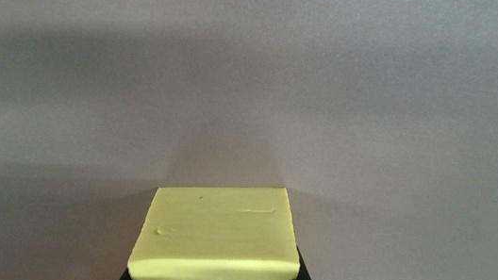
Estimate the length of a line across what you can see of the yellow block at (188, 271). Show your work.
Physical span ~ 5.7 cm
Edges: (129, 271), (297, 271)
Span in pixels = 297 - 129 = 168 px
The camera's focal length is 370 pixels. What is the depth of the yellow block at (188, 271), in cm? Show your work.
Depth = focal length * physical span / span in pixels = 370 * 5.7 / 168 = 12.6 cm
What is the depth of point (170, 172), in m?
0.176
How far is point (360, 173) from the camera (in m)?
0.178
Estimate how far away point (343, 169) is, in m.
0.177
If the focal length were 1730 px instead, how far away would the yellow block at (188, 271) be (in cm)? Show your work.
Depth = focal length * physical span / span in pixels = 1730 * 5.7 / 168 = 58.7 cm
